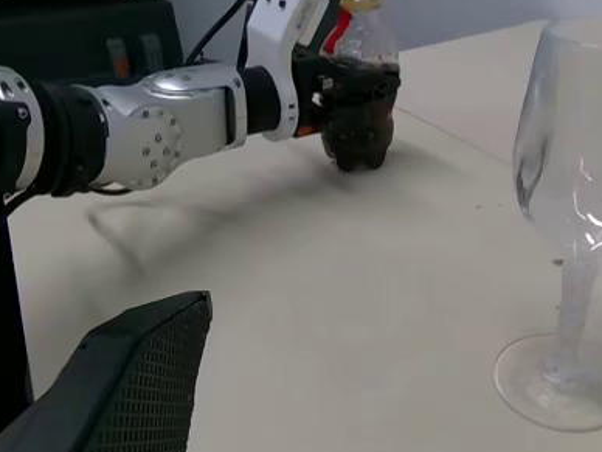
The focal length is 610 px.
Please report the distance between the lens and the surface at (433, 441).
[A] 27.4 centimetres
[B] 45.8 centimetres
A
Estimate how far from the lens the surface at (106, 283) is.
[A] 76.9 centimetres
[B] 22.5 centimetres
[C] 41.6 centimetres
C
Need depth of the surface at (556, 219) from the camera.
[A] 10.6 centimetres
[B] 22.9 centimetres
B
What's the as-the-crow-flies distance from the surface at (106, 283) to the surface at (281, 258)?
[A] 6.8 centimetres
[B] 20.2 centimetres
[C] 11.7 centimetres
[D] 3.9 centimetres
C
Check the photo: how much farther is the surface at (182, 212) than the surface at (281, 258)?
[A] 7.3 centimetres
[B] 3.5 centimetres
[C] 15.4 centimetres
A
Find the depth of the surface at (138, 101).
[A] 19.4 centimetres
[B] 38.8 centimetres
B
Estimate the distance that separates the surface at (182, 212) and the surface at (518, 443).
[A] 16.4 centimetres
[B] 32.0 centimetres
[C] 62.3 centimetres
B
